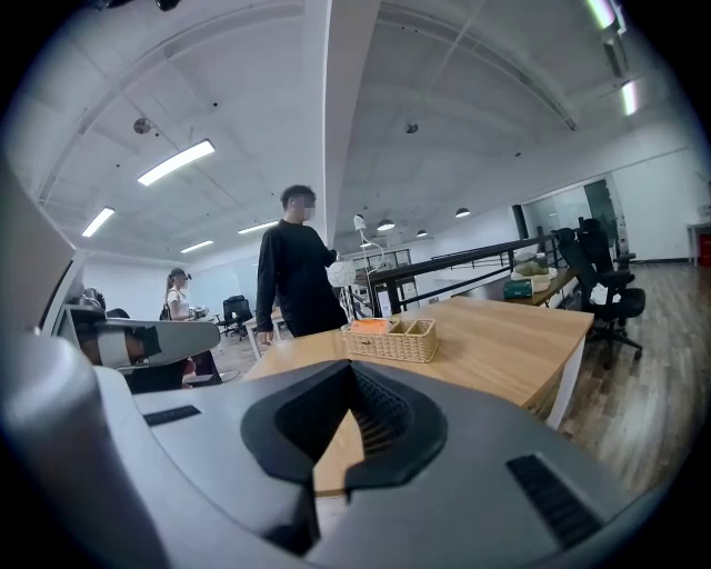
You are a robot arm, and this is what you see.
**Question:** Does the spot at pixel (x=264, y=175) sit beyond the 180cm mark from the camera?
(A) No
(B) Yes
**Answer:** (B) Yes

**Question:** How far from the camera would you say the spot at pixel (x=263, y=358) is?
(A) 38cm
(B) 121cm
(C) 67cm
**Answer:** (C) 67cm

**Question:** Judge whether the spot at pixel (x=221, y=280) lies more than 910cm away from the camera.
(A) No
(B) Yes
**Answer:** (A) No

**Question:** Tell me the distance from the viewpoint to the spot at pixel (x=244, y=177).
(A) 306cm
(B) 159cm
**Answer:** (A) 306cm

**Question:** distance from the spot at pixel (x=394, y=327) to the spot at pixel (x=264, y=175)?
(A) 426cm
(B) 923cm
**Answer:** (A) 426cm

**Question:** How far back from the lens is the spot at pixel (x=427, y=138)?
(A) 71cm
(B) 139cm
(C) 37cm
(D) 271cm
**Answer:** (D) 271cm

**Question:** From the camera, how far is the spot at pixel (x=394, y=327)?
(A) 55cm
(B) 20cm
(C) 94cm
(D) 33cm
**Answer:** (A) 55cm

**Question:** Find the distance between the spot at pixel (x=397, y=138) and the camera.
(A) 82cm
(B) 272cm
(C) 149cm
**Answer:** (B) 272cm

